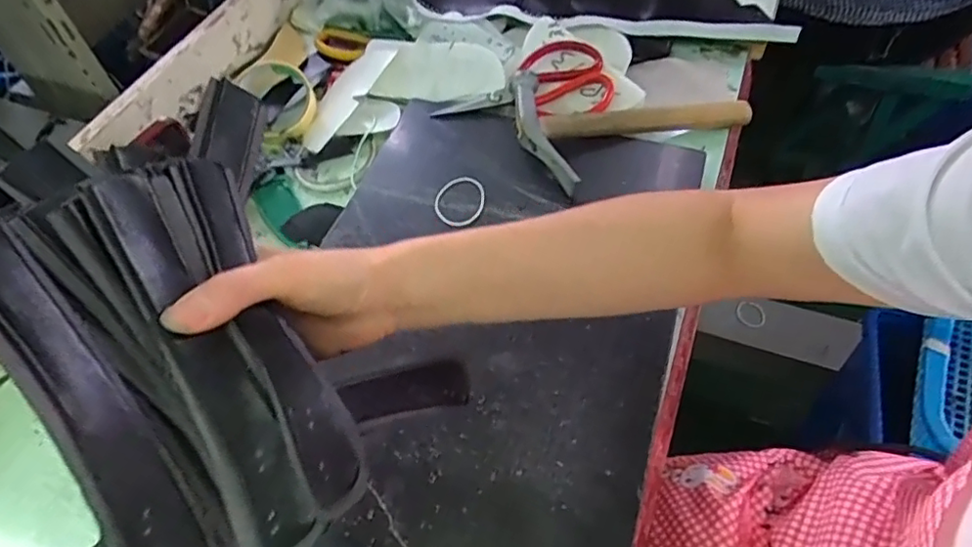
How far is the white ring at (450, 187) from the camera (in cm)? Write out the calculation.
Opposite edges: (433, 202), (485, 202)
Actual size across the line of sight ≈ 4.8 cm
Size in the image = 485 − 433 = 52 px
Focal length ≈ 600 px
Distance = focal length × actual size ÷ size in the image = 600 × 4.8 ÷ 52 = 55.4 cm
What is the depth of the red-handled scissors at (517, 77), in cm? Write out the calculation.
Opposite edges: (435, 111), (610, 105)
Actual size across the line of sight ≈ 17.7 cm
Size in the image = √((610 − 435)² + (111 − 105)²) = 175 px
Distance = focal length × actual size ÷ size in the image = 600 × 17.7 ÷ 175 = 60.7 cm
